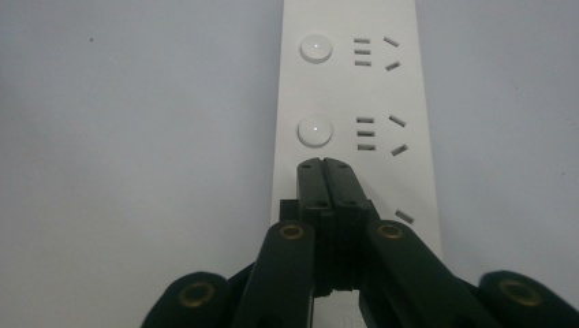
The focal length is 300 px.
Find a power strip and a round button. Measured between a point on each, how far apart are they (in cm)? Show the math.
Power strip: at (352, 119), depth ≈ 13.7 cm
Round button: at (316, 44), depth ≈ 14.8 cm
Difference across the image ≈ 4.2 cm
Depth difference = 14.8 - 13.7 = 1.1 cm
Total distance = sqrt(difference across the image^2 + depth difference^2) = sqrt(4.2^2 + 1.1^2) = 4.3 cm
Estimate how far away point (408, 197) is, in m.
0.13
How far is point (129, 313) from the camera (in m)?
0.14
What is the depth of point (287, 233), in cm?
7.2
